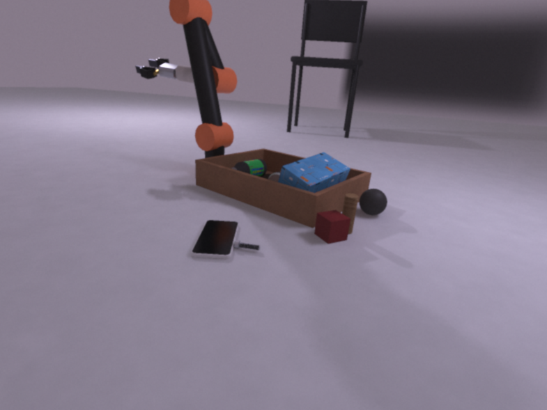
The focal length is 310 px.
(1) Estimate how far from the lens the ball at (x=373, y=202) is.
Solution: roughly 74 cm
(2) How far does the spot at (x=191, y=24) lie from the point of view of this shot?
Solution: roughly 89 cm
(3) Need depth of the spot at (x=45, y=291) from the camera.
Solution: roughly 43 cm
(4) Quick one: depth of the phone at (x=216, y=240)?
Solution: roughly 58 cm
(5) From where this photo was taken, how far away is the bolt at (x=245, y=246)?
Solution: roughly 57 cm
